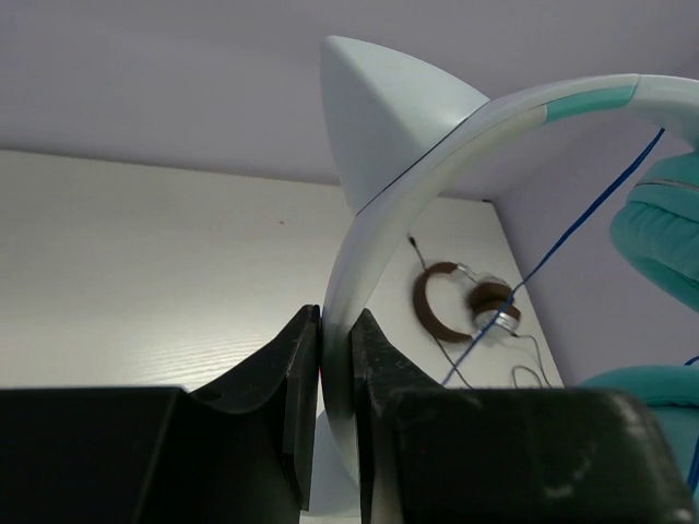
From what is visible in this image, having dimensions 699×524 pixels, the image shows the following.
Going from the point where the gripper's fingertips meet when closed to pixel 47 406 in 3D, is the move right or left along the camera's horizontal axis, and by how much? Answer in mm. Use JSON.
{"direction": "left", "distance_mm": 18}

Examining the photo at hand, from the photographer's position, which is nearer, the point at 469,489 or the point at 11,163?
the point at 469,489

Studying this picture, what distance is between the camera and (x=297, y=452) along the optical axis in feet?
0.28

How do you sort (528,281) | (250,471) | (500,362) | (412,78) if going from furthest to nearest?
(528,281)
(500,362)
(412,78)
(250,471)

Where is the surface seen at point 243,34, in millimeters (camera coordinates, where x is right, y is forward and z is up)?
(-120, 463, 256)

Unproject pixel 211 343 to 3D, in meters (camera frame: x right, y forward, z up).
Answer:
(-0.182, 0.549, -0.097)

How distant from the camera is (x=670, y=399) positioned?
0.16 m

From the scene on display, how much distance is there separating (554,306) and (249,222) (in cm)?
64.9

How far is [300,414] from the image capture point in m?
0.09

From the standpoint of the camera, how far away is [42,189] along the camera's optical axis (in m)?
0.53

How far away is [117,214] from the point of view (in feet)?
1.83

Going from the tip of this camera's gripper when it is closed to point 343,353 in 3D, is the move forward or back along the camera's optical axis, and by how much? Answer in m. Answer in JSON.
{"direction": "back", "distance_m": 0.023}

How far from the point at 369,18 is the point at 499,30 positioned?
0.590 ft

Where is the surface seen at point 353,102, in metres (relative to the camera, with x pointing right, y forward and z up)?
(0.000, 0.121, 0.047)

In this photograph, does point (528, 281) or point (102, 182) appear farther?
point (528, 281)

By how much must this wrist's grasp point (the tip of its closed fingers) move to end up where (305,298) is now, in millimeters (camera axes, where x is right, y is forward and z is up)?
(-66, 499, -30)

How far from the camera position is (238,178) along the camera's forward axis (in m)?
0.68

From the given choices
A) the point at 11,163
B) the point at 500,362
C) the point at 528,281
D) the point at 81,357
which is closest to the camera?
the point at 81,357

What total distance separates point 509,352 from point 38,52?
0.83 meters

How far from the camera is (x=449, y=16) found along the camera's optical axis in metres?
0.51

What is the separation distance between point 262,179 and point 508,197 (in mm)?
586

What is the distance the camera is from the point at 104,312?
50.2cm

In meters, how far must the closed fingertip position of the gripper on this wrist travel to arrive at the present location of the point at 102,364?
0.44

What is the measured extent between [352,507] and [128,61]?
0.50 meters

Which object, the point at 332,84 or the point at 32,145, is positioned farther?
the point at 32,145

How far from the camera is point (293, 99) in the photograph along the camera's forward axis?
0.57m

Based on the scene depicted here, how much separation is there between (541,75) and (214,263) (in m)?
0.56
